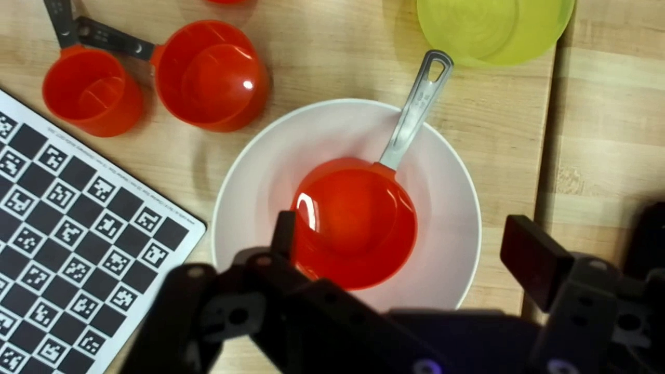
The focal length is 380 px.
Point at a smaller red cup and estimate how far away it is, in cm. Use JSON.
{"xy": [93, 93], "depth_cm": 28.5}
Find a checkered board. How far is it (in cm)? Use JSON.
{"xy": [78, 259], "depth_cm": 29.1}
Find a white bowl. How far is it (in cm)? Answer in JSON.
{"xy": [449, 208], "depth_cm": 26.9}
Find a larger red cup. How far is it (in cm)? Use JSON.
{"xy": [211, 78], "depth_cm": 29.6}
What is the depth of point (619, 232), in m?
0.356
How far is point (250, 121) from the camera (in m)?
0.288
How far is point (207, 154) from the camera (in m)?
0.302
